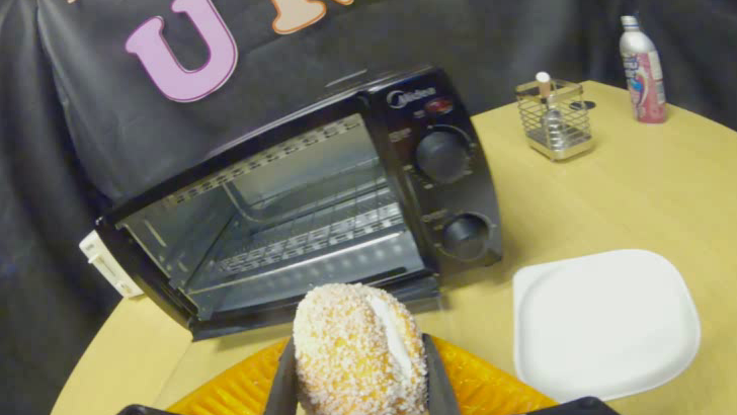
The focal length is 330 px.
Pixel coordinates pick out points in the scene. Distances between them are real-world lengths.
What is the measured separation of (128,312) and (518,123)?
0.84 metres

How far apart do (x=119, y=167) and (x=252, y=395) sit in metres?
0.97

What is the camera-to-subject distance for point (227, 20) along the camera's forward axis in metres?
0.57

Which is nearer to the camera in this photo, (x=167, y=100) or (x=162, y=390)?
(x=162, y=390)

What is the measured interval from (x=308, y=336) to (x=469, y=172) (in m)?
0.16

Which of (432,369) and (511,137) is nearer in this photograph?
(432,369)

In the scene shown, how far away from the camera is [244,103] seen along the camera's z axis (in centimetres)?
68.1

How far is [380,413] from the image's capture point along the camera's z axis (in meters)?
0.09

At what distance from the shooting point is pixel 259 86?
2.158 ft

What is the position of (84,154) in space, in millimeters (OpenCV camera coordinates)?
(-853, -189, 711)

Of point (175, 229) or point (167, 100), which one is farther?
point (167, 100)

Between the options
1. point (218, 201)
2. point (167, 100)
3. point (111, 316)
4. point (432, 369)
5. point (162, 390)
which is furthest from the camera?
point (167, 100)

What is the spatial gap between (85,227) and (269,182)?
2.306 ft

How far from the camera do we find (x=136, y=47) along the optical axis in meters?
0.59

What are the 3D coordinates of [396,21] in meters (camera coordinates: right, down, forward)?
(0.058, -0.431, 0.570)

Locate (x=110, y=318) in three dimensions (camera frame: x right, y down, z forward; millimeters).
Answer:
(-505, 247, 468)

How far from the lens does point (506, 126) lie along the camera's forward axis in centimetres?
57.0

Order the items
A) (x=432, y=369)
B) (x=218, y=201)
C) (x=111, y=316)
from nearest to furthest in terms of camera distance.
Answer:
(x=432, y=369) < (x=218, y=201) < (x=111, y=316)

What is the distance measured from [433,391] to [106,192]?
42.34 inches

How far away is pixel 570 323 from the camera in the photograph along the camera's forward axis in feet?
0.64

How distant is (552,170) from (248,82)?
62.7 centimetres

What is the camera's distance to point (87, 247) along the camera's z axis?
1.460ft

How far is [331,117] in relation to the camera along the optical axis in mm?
211
